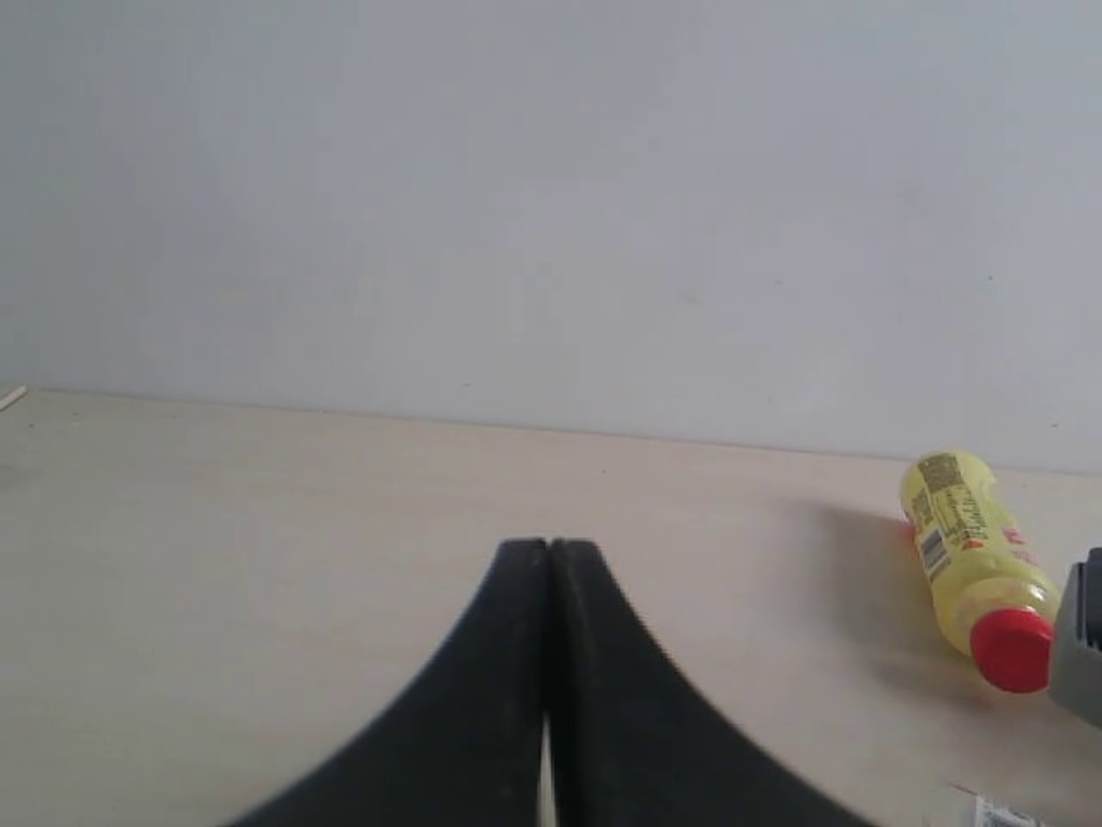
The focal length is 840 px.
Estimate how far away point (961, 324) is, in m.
0.680
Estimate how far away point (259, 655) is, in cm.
43.0
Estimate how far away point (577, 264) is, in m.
0.651
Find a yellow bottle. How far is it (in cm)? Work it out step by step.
Position in the image: (963, 552)
Edge pixels: (932, 601), (1027, 548)
Apparent size = sqrt((1027 - 932)^2 + (601 - 548)^2) = 109 px
True size ≈ 5.9 cm
Depth = focal length * true size / apparent size = 840 * 5.9 / 109 = 45.5 cm
